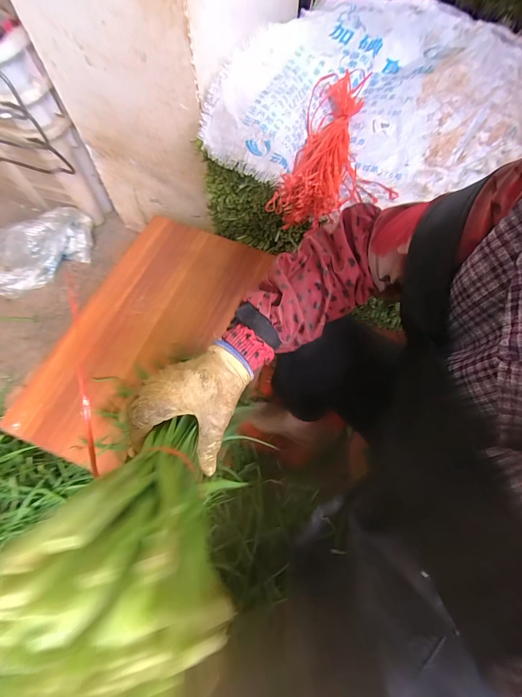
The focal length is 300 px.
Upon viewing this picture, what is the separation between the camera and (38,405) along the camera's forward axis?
1.750ft

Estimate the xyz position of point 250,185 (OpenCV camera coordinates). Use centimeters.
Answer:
(-2.4, -38.8, 71.4)

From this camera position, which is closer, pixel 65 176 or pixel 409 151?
pixel 409 151

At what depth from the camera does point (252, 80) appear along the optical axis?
640 millimetres

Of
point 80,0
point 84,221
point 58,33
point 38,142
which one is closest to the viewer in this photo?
point 80,0

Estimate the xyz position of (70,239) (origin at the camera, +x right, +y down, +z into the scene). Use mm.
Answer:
(-629, -360, 984)

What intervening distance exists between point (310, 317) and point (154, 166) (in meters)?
0.732

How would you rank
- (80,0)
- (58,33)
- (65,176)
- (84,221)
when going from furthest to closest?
(84,221)
(65,176)
(58,33)
(80,0)

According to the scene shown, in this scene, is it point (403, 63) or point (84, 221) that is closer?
point (403, 63)

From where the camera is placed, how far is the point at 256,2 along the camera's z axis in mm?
802

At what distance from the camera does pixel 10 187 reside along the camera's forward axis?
1.045m

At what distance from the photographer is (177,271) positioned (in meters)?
0.677

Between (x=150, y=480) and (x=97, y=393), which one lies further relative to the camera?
(x=97, y=393)

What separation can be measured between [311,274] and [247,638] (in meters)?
0.724

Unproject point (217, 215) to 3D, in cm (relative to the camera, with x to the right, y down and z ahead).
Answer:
(-11.7, -36.2, 81.0)

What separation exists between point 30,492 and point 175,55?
3.055 ft

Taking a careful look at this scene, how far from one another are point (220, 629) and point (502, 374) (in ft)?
0.679

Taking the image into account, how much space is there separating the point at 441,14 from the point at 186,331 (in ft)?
3.863

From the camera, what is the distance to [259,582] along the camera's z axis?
646mm

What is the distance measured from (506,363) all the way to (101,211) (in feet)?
4.252

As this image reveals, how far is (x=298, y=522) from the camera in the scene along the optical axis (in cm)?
72.8

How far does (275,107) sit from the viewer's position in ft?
2.024

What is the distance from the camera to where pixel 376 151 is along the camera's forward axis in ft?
2.249
